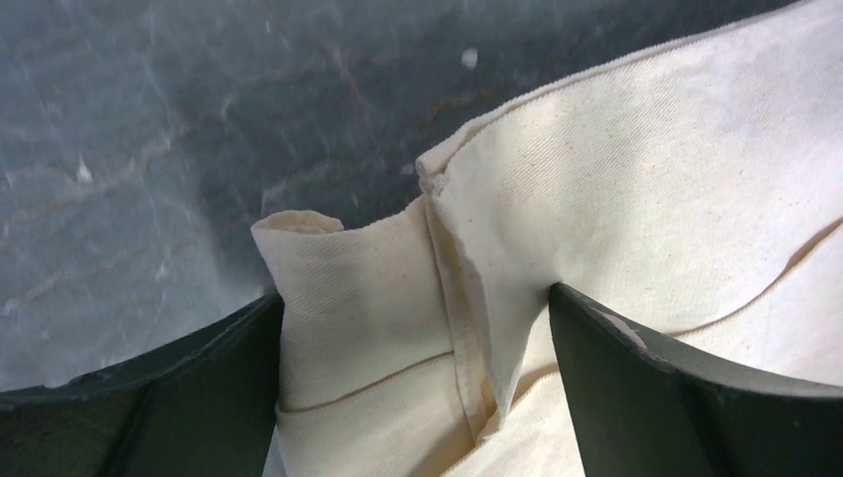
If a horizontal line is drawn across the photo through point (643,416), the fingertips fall above it.
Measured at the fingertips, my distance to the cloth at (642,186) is 0.09m.
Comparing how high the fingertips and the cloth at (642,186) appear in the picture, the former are lower.
